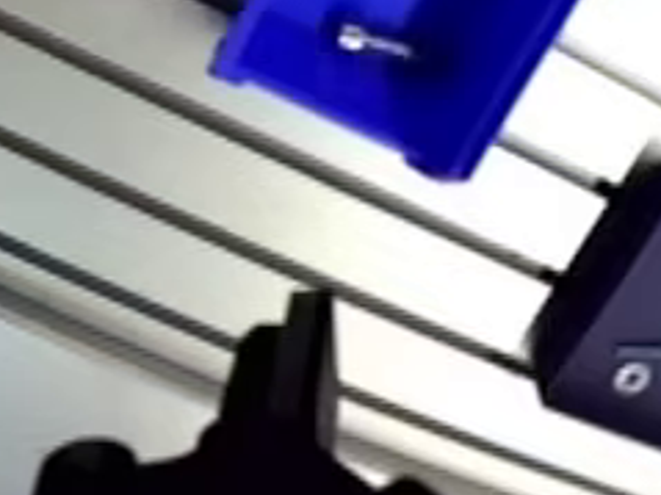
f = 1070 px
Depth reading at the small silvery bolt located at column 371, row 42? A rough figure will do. 0.42 m, roughly.
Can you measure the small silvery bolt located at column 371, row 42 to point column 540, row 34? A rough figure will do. Just about 0.08 m.
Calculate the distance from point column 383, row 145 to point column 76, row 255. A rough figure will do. It comes to 0.16 m.
